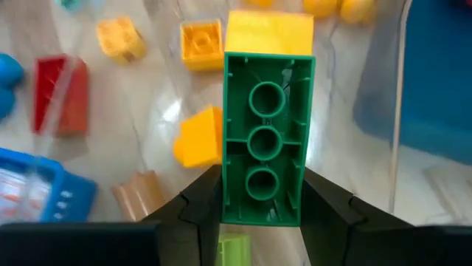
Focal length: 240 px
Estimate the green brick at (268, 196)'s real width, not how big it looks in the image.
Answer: 0.032m
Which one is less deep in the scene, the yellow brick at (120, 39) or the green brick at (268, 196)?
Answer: the green brick
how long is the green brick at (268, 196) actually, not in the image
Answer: 0.064m
